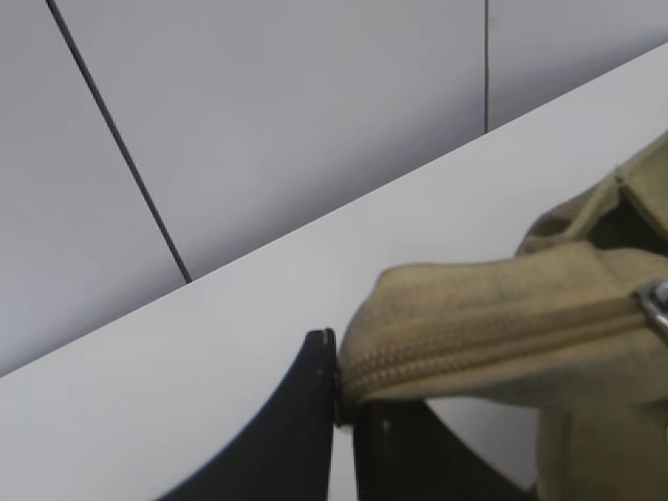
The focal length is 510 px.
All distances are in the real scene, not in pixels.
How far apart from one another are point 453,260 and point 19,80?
1.063 ft

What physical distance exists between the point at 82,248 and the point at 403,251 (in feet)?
0.83

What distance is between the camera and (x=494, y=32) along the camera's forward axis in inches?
21.36

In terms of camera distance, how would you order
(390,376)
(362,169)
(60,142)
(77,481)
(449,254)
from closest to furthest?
(390,376)
(77,481)
(60,142)
(449,254)
(362,169)

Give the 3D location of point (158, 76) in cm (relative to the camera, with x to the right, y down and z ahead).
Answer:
(-12.8, -11.4, 37.7)

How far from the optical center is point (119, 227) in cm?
41.1

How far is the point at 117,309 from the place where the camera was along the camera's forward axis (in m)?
0.44

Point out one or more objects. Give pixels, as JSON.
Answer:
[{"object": "zipper strip", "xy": [439, 338]}]

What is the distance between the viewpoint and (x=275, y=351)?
36.4 cm

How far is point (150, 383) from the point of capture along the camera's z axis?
36.2 cm

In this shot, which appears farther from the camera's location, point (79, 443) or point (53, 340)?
point (53, 340)

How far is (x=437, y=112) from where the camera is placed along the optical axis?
0.55 meters

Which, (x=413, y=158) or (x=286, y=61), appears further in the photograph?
(x=413, y=158)

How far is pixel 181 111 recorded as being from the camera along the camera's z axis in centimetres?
39.8

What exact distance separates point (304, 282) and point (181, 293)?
0.347 ft

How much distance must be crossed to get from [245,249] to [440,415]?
25.7 cm

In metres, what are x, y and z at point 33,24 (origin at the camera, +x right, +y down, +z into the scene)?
(-0.183, -0.128, 0.317)

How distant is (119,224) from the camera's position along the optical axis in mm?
410
